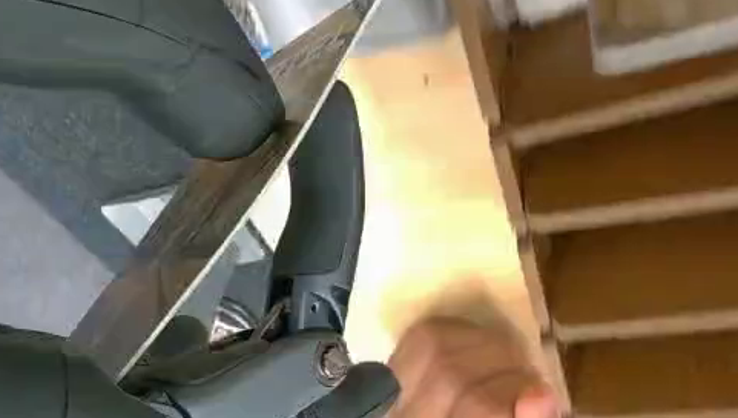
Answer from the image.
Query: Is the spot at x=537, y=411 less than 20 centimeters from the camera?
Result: No
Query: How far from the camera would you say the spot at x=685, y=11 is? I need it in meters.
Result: About 0.121 meters
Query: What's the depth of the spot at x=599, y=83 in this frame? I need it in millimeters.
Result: About 152 millimeters
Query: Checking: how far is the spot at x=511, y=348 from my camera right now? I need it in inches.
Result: About 13.8 inches
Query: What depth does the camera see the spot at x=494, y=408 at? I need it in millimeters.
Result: About 317 millimeters
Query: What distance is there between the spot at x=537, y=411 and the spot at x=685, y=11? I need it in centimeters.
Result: About 21.7 centimeters
